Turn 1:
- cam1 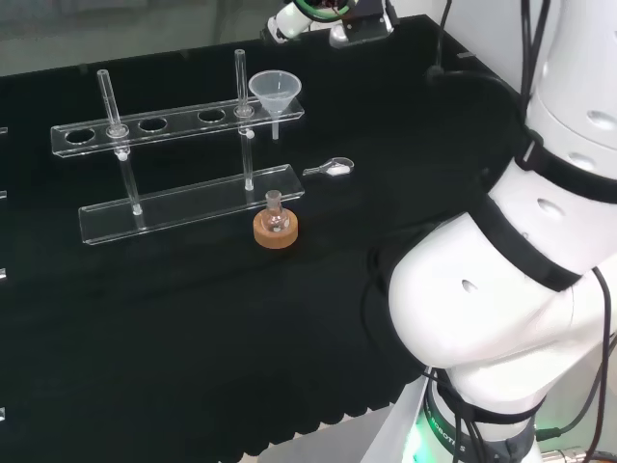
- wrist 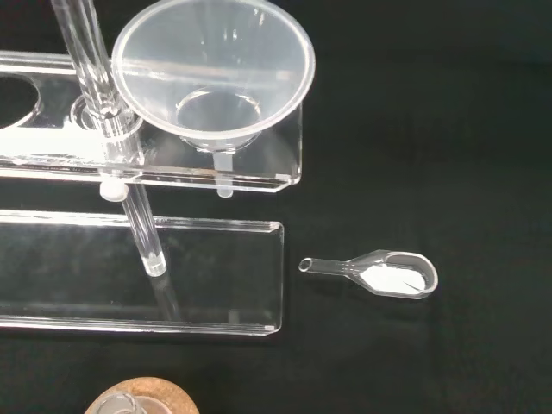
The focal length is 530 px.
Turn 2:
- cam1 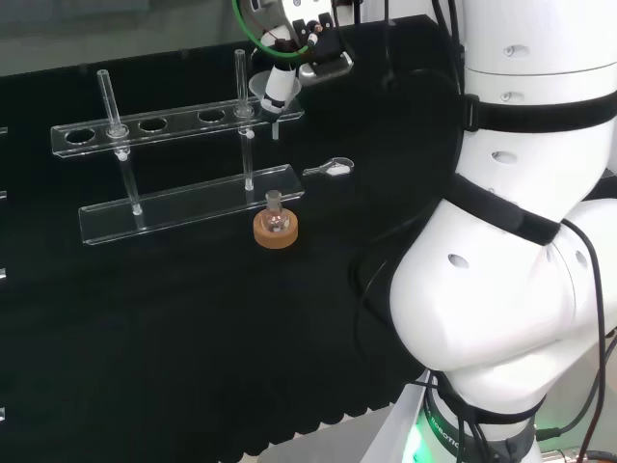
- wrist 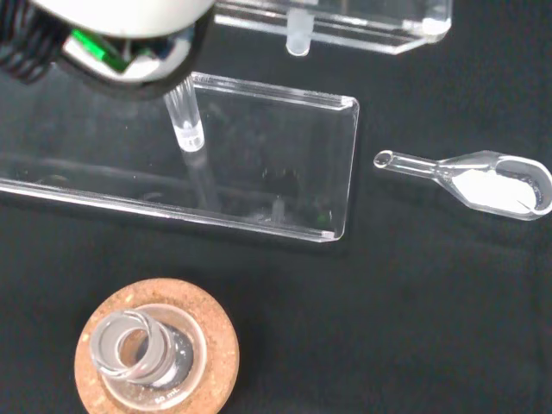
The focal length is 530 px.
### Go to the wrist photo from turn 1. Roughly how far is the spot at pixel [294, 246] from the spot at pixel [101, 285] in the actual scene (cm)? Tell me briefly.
Roughly 15.4 centimeters in a straight line.

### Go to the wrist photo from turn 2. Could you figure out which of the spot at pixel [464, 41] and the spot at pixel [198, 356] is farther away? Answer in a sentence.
The more distant is the spot at pixel [464, 41].

